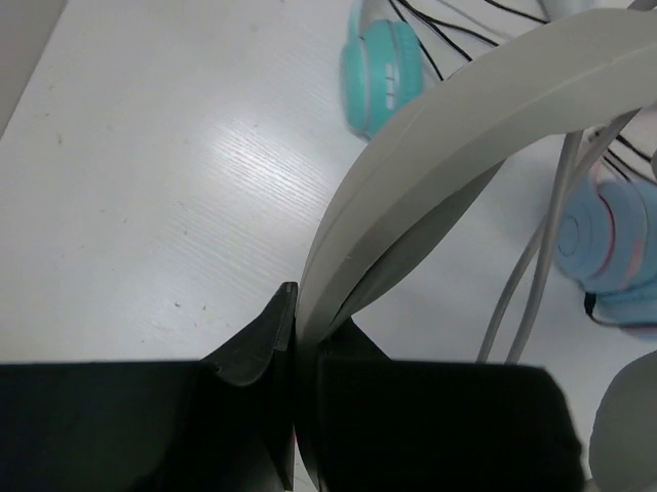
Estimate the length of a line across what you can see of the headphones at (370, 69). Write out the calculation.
Real span ≈ 5.8 cm
Endpoints: (341, 69), (422, 69)
Span in pixels = 422 - 341 = 81 px
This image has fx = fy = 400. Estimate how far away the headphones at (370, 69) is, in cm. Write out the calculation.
Distance = focal length * real span / span in pixels = 400 * 5.8 / 81 = 28.6 cm
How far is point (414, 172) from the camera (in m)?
0.072
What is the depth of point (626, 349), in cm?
37.0
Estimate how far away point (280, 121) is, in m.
0.358
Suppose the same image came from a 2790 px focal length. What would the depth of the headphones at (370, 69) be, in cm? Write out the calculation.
Distance = focal length * real span / span in pixels = 2790 * 5.8 / 81 = 199.8 cm
